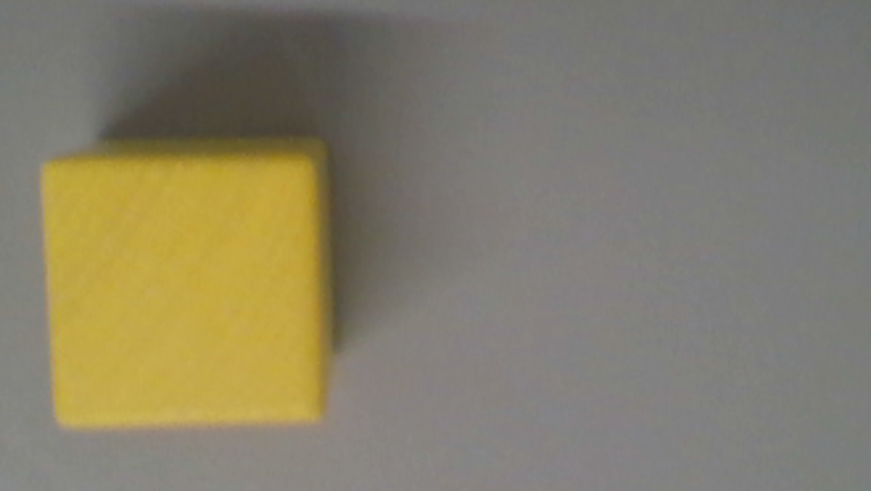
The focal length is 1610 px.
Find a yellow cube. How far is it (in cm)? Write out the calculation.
Position in the image: (188, 291)
Edge pixels: (183, 140), (191, 422)
Size in pixels = sqrt((191 - 183)^2 + (422 - 140)^2) = 282 px
Real size ≈ 4.7 cm
Distance from the camera = focal length * real size / size in pixels = 1610 * 4.7 / 282 = 26.8 cm
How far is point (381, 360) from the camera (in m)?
0.308
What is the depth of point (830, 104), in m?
0.304
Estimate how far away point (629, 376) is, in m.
0.309
